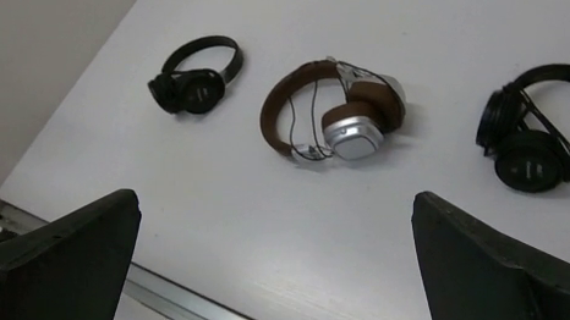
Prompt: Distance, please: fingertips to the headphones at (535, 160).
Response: 42.2 cm

